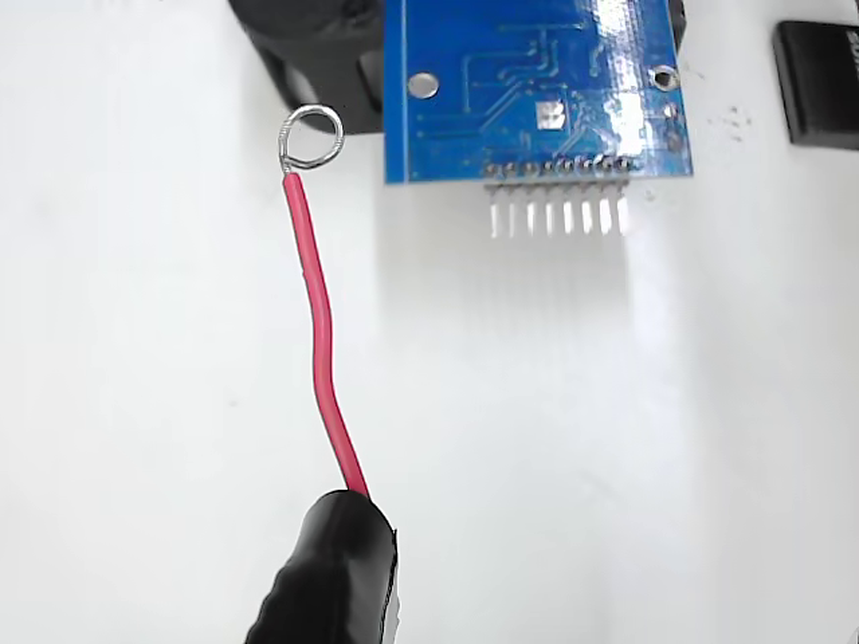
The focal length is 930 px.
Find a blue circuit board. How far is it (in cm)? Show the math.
Position in the image: (537, 87)
Endpoints: (385, 91), (681, 91)
Apparent size = 681 − 385 = 296 px
True size ≈ 8.7 cm
Distance from the camera = focal length × true size ÷ apparent size = 930 × 8.7 ÷ 296 = 27.3 cm
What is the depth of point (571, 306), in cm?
33.0
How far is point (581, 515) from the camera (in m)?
0.313
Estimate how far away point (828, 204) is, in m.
0.330
